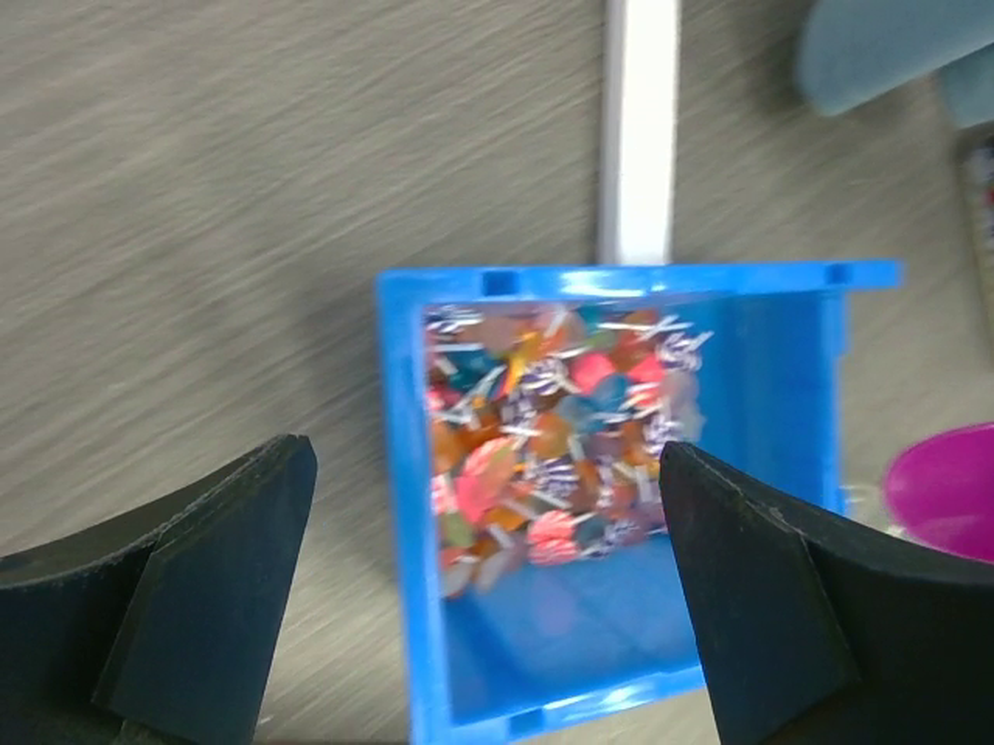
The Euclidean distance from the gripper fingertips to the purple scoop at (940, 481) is 16.4 centimetres.
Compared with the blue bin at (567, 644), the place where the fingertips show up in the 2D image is higher.
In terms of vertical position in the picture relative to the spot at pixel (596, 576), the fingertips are further up.
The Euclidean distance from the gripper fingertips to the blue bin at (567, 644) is 12.5 centimetres.
